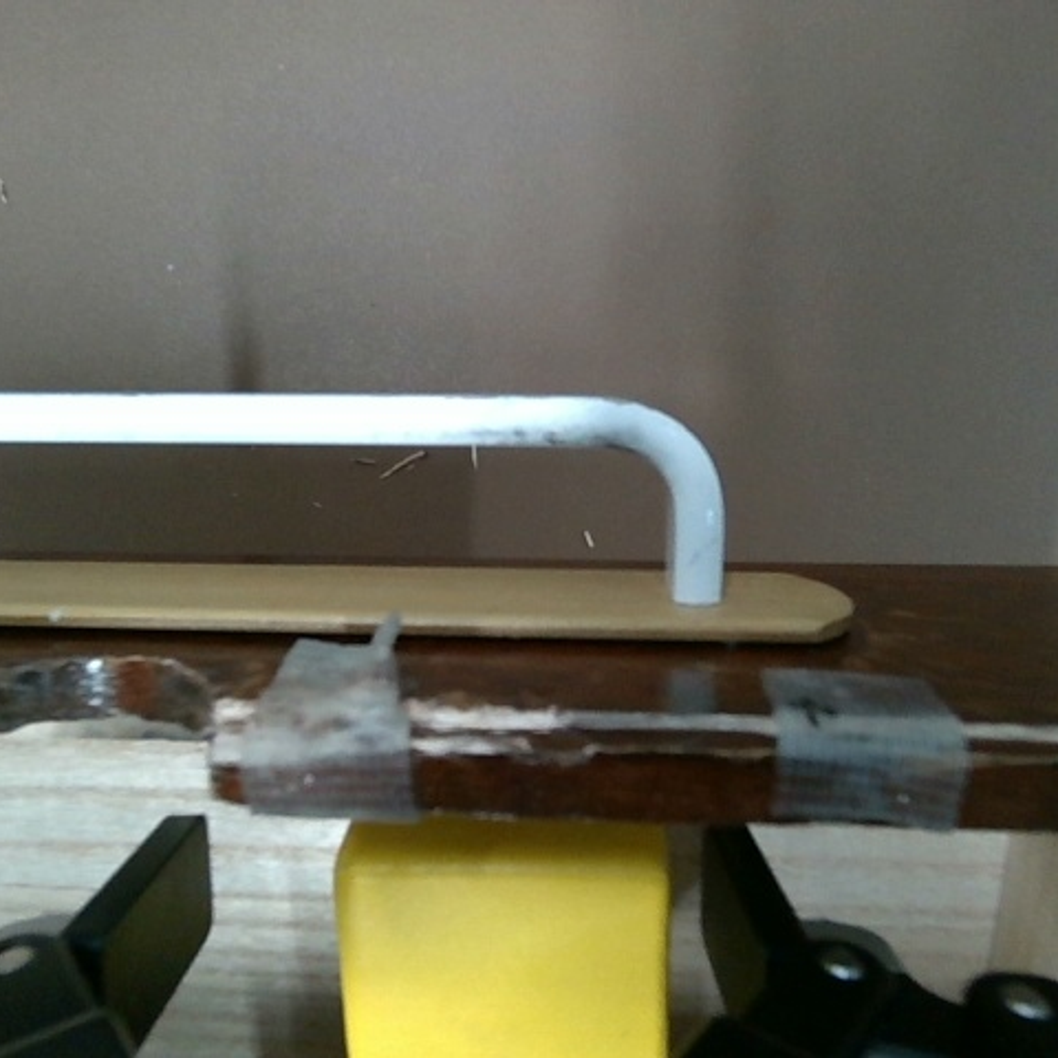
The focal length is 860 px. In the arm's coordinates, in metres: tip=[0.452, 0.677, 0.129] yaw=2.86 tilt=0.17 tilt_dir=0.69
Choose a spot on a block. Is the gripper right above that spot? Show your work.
Block: pixel (499, 937)
Where the gripper would land: (465, 842)
Offset right in the image: about 0.010 m
Offset up in the image: about 0.004 m
Image right, in the arm's axes = (cos(yaw), sin(yaw)) = (cos(2.86), sin(2.86)) = (-0.961, 0.278)
Image up, in the arm's axes = (-sin(yaw), cos(yaw)) = (-0.278, -0.961)
Move = offset right * image right + offset up * image up = 0.010 * (-0.961, 0.278) + 0.004 * (-0.278, -0.961) = (-0.011, -0.001) m
Goal = tip + move = (0.452, 0.677) + (-0.011, -0.001) = (0.441, 0.676) m
Distance to move = sqrt((-0.011)^2 + (-0.001)^2) = 0.011 m
Lined up (within 0.02 m)? 0.011 < 0.02, so yes
